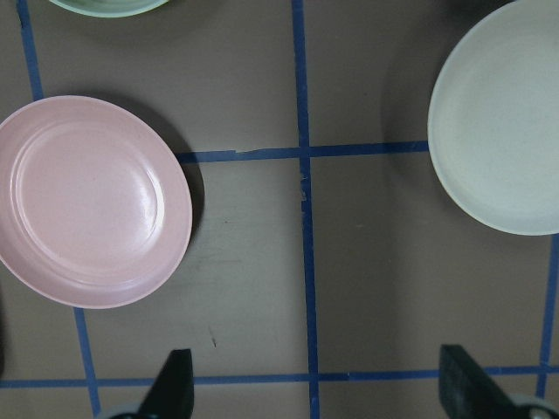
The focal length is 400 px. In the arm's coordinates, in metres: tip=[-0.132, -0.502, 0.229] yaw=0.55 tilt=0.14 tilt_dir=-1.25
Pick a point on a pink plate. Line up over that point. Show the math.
Pink plate: pixel (96, 205)
Where the gripper would land: (302, 209)
Offset right in the image ~ -0.203 m
Offset up in the image ~ 0.005 m
Image right, in the arm's axes = (cos(yaw), sin(yaw)) = (cos(0.55), sin(0.55)) = (0.853, 0.523)
Image up, in the arm's axes = (-sin(yaw), cos(yaw)) = (-0.523, 0.853)
Move = offset right * image right + offset up * image up = -0.203 * (0.853, 0.523) + 0.005 * (-0.523, 0.853) = (-0.176, -0.102) m
Target = tip + move = (-0.132, -0.502) + (-0.176, -0.102) = (-0.308, -0.604) m
Length of the move = sqrt((-0.176)**2 + (-0.102)**2) = 0.203 m
Lined up before the move (within 0.02 m)? 0.203 >= 0.02, so no
